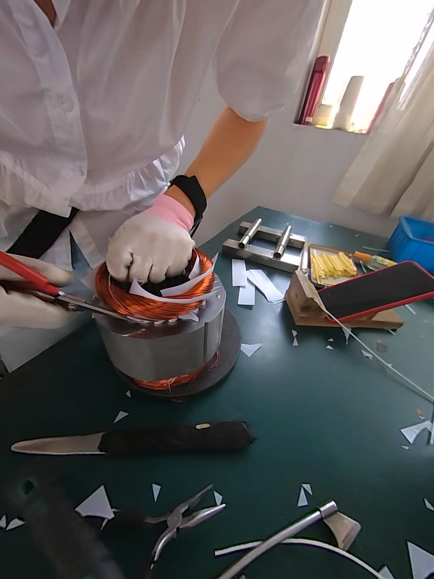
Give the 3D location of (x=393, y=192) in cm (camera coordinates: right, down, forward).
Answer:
(69.2, -37.9, 84.2)

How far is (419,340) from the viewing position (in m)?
0.392

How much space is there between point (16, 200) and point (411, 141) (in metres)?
1.144

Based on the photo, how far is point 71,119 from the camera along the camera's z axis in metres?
0.170

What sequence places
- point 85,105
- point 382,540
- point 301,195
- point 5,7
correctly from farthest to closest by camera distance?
point 301,195, point 382,540, point 85,105, point 5,7

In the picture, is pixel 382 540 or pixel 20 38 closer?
pixel 20 38

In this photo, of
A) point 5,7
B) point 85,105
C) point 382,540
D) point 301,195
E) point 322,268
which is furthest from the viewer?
point 301,195

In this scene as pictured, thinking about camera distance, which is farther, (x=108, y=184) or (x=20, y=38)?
(x=108, y=184)

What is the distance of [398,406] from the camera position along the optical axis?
30.0 centimetres

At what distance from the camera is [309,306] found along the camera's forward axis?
0.365 m

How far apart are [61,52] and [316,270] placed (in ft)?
1.719

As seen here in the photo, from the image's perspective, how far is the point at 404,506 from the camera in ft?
0.717

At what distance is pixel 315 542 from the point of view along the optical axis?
187mm

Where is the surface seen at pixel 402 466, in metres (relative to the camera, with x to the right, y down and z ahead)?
(0.212, 0.201, 0.245)

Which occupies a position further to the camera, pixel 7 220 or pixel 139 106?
pixel 7 220

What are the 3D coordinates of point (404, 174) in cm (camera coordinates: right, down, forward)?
(70.5, -43.2, 80.7)

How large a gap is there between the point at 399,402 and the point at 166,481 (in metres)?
0.323

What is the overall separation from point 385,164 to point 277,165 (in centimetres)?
44.4

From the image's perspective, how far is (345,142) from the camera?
0.907m

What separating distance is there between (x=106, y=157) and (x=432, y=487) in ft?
1.604

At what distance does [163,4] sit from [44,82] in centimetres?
9.7

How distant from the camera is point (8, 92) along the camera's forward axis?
0.145m

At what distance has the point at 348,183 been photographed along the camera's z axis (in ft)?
2.517
